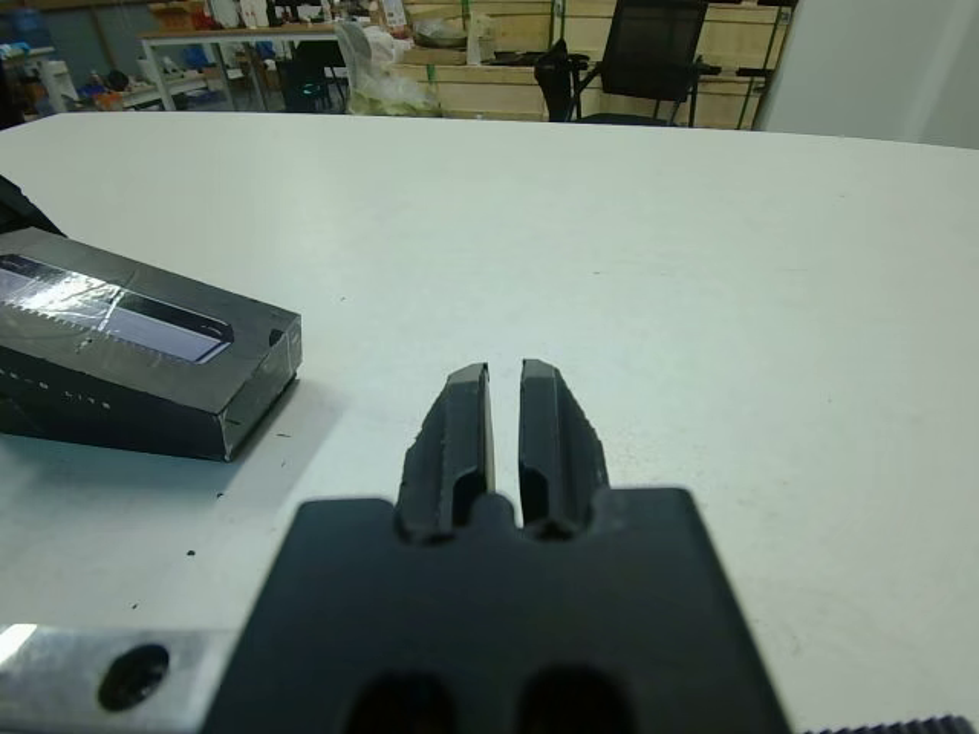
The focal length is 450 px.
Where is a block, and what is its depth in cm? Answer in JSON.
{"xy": [132, 355], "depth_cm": 14.6}
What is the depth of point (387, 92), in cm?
220.6
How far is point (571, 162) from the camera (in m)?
0.439
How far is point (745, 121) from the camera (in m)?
2.284
